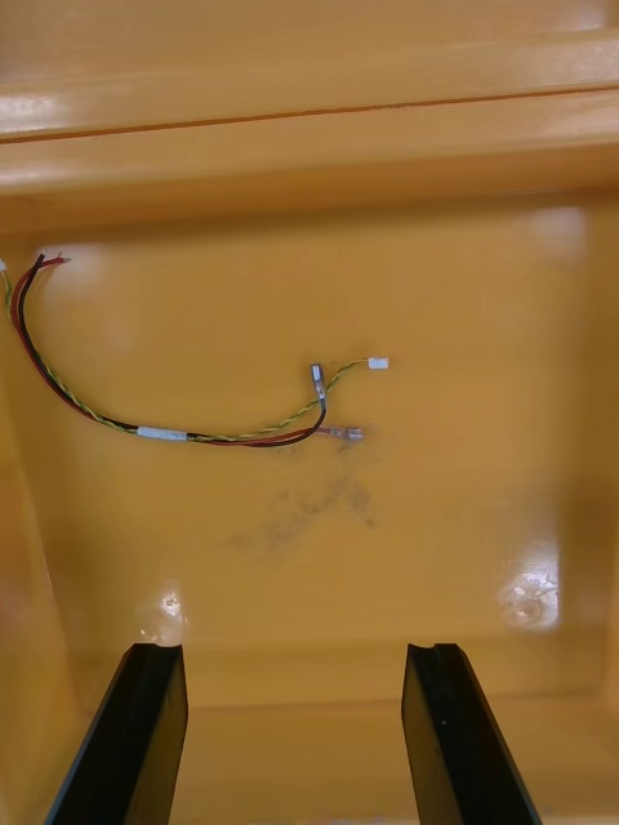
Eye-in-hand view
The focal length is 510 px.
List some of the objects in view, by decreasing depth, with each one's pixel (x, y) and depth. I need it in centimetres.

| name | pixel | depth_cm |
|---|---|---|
| wire harness | [276, 435] | 24.7 |
| yellow plastic bin | [240, 196] | 18.5 |

